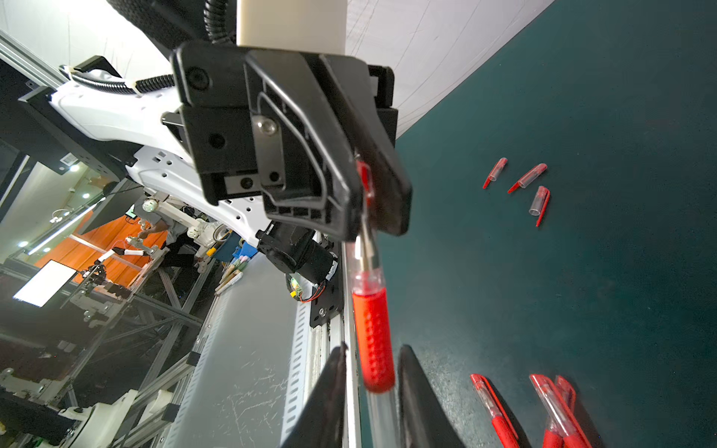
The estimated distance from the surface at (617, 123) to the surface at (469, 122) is 9.0in.
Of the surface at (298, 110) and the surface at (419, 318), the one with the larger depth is the surface at (419, 318).
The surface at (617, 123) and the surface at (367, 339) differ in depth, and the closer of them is the surface at (367, 339).
